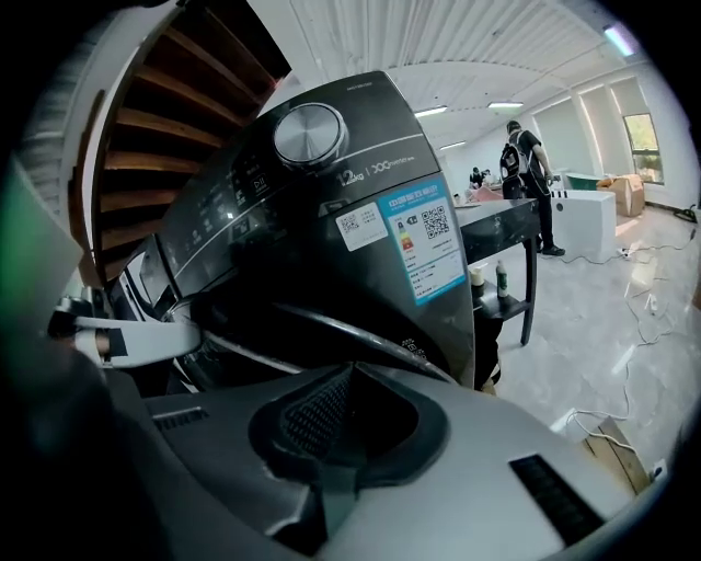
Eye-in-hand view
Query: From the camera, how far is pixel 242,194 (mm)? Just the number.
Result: 139
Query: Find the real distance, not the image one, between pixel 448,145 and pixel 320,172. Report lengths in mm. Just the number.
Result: 7281
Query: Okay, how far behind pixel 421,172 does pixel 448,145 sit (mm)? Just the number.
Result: 4275
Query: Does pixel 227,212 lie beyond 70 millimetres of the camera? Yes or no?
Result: yes
